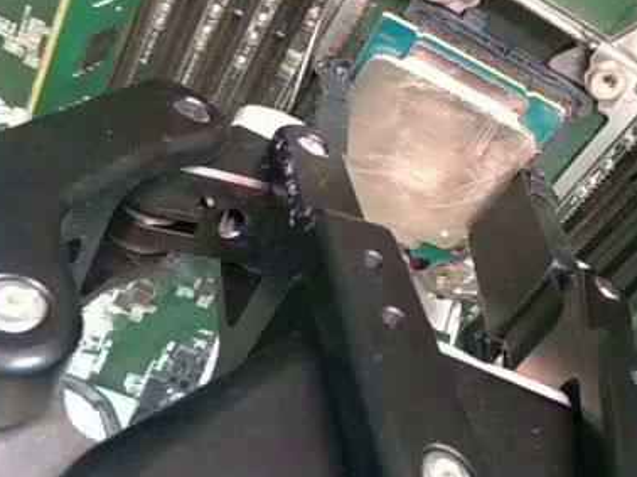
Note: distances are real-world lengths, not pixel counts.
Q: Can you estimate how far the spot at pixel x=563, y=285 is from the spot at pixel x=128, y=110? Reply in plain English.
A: 3.1 inches
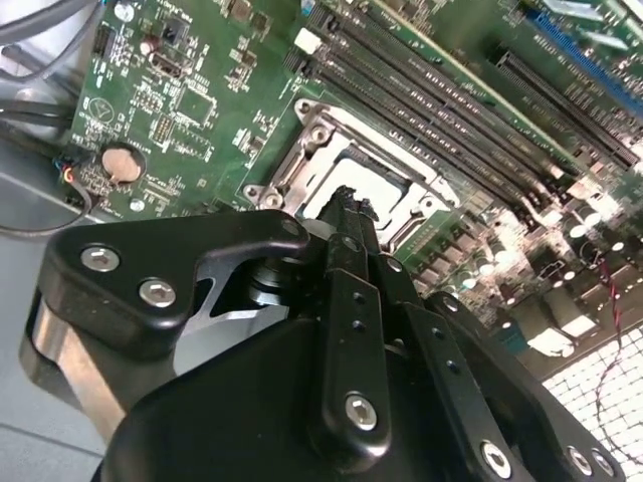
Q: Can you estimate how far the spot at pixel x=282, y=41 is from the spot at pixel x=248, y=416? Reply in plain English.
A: 6.4 inches
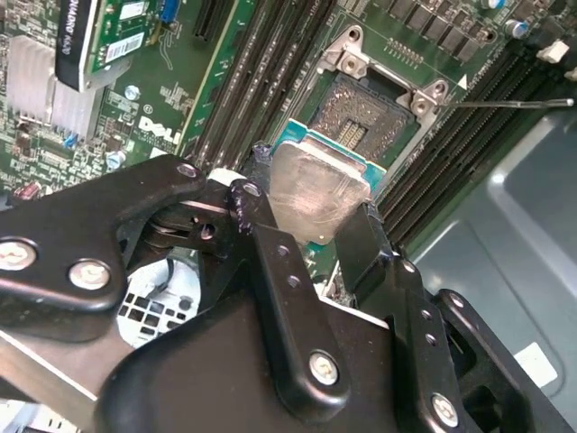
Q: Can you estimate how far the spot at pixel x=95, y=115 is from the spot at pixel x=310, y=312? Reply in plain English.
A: 7.4 inches
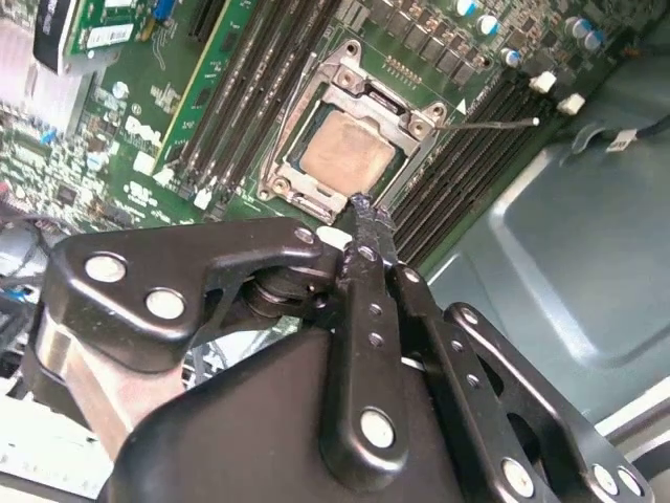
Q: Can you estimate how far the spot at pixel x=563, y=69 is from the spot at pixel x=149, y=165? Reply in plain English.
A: 9.1 inches
